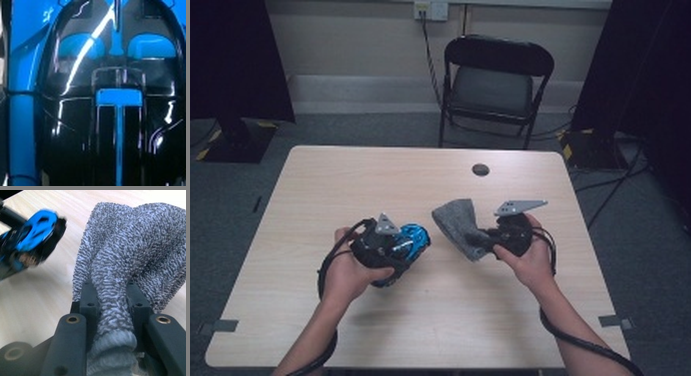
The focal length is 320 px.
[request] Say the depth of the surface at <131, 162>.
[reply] The depth of the surface at <131, 162> is 2.9 inches.
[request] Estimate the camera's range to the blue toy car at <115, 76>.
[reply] The distance between the camera and the blue toy car at <115, 76> comes out to 3.0 inches.
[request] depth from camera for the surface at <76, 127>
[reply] The range from the camera to the surface at <76, 127> is 3.0 inches.
